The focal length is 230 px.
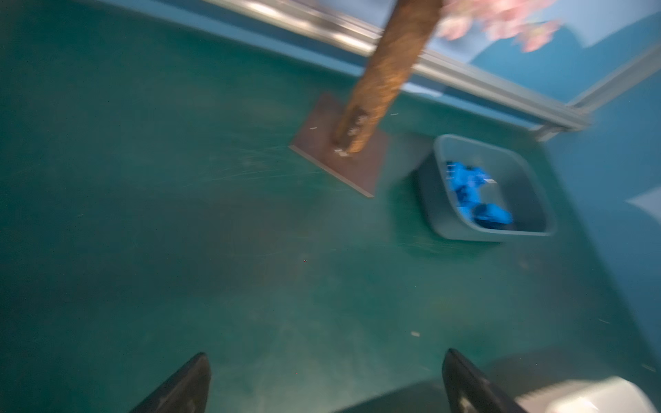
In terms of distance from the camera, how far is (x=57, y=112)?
0.762ft

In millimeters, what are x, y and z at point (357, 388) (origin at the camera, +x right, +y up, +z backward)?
(31, -166, -244)

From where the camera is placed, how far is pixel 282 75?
367mm

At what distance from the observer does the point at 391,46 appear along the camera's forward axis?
0.777 feet

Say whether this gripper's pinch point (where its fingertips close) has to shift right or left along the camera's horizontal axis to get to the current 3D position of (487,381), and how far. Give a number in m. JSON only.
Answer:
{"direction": "right", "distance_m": 0.051}

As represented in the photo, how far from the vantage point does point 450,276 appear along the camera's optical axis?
347 mm

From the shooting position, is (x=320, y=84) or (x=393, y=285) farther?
(x=320, y=84)

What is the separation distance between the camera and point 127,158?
241mm

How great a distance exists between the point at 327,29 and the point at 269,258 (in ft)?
1.040

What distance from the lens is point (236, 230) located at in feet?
0.841

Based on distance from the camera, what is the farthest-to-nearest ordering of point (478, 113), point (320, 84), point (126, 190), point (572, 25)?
1. point (478, 113)
2. point (572, 25)
3. point (320, 84)
4. point (126, 190)

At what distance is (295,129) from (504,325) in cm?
42.1

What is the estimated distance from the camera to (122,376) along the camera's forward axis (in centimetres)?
18.3

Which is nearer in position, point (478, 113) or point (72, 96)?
point (72, 96)

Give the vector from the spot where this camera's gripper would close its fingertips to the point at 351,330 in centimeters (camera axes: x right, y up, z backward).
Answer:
(2.8, -6.7, -17.0)

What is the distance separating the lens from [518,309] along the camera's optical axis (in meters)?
0.381

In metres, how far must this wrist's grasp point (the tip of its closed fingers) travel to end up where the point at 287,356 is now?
0.162

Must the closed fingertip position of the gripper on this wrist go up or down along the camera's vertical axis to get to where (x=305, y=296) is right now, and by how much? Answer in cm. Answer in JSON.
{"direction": "down", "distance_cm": 2.8}

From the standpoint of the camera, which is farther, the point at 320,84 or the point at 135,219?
the point at 320,84

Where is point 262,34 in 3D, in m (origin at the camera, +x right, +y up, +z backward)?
(-0.102, 0.275, -0.366)

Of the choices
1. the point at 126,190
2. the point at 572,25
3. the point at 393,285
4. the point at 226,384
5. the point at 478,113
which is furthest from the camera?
the point at 478,113

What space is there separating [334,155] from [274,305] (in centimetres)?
21.1

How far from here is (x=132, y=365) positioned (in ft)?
0.616

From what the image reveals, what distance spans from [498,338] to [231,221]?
0.403m

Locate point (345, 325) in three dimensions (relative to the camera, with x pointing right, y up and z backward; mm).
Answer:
(21, -112, -263)

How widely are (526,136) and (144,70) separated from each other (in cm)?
86.7

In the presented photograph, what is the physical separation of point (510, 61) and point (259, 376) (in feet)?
2.218
